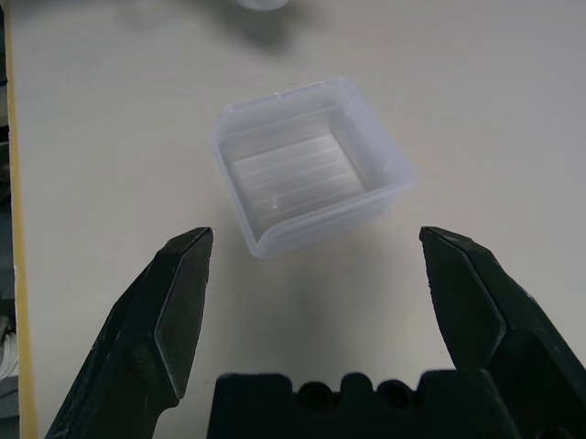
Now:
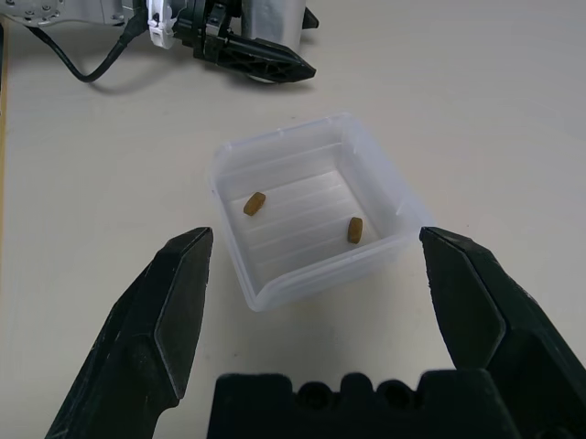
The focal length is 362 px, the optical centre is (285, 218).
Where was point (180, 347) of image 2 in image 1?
on the gripper
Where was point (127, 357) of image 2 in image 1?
on the gripper
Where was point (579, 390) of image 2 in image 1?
on the gripper
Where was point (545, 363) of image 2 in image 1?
on the gripper
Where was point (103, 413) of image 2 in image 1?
on the gripper
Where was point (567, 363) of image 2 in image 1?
on the gripper
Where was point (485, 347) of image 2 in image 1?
on the gripper
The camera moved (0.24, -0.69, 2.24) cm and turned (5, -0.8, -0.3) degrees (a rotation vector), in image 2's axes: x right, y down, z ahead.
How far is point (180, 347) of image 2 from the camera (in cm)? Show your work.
Same point in image 1: it moves with the camera, so can't triangulate
Depth by eye ≈ 8.6 cm
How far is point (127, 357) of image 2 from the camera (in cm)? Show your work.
Same point in image 1: it moves with the camera, so can't triangulate
Depth by eye ≈ 7.0 cm
